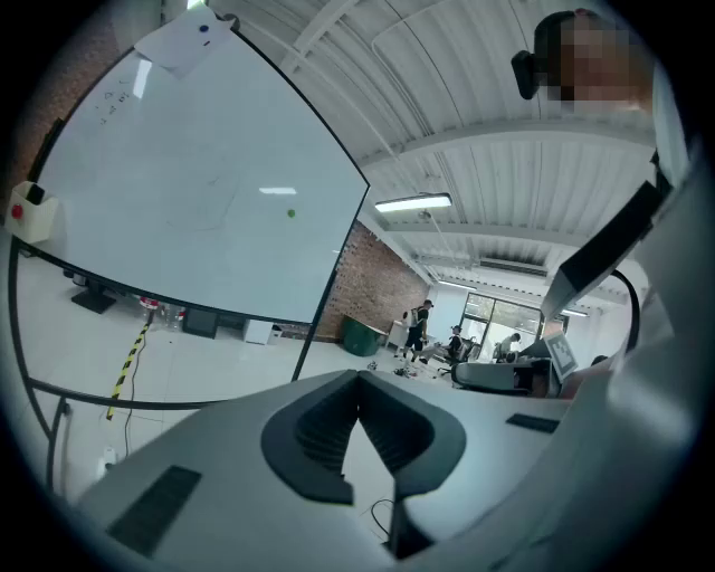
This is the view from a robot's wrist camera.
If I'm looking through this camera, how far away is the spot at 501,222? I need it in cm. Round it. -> Maybe 239 cm.
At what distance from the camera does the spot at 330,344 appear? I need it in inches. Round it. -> 134 in, roughly.
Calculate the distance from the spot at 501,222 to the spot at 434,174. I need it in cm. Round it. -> 157 cm
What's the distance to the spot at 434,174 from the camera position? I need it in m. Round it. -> The depth is 2.09 m.
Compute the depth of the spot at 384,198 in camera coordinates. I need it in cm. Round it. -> It's 313 cm away.
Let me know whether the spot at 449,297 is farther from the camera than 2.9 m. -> yep
